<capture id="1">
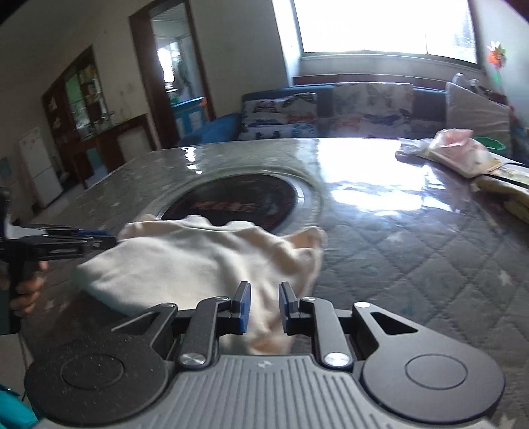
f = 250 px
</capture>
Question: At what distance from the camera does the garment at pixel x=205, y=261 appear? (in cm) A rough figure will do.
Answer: around 25 centimeters

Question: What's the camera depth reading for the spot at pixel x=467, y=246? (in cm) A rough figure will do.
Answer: around 22 centimeters

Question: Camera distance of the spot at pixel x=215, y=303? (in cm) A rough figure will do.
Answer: around 9 centimeters

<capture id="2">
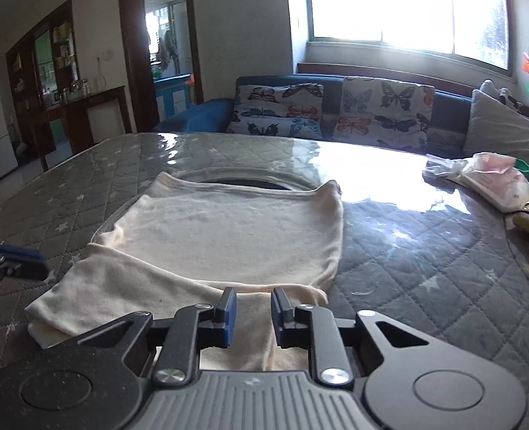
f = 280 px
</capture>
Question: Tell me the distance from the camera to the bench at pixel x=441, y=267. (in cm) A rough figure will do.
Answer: around 26 centimeters

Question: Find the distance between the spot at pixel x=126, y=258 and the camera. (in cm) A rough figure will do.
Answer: around 26 centimeters

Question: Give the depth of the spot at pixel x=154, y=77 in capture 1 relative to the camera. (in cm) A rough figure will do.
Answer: around 238 centimeters

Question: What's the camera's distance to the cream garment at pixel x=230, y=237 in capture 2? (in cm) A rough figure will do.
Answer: around 32 centimeters

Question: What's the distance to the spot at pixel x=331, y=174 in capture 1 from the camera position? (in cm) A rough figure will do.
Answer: around 43 centimeters

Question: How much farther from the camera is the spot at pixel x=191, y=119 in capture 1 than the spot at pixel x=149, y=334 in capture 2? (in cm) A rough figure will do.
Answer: 351 centimeters

